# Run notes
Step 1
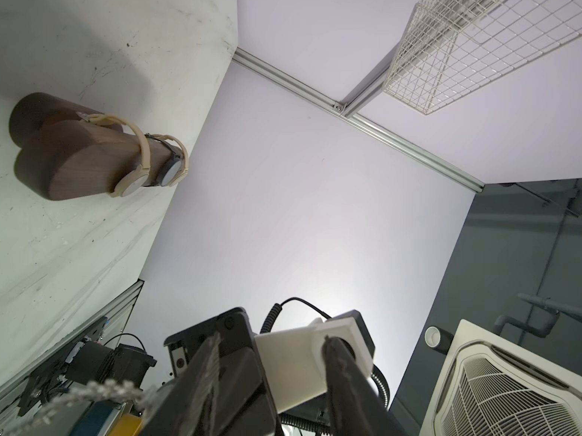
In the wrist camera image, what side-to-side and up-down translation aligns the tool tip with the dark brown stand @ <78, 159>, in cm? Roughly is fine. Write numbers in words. Twelve centimetres left, then four centimetres up.
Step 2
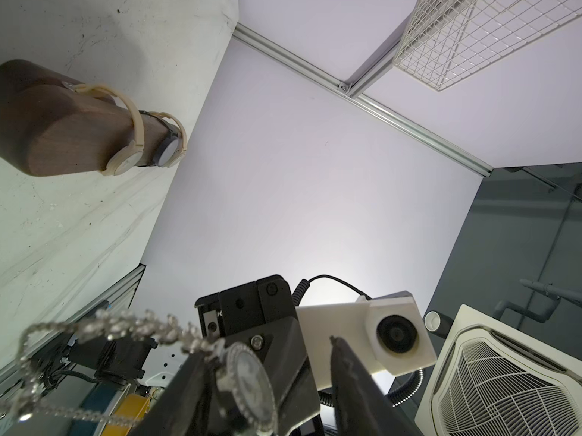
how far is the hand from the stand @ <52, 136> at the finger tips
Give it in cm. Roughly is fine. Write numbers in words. Fifteen centimetres.
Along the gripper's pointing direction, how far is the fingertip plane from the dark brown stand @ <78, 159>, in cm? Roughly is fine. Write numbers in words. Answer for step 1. Nine centimetres.
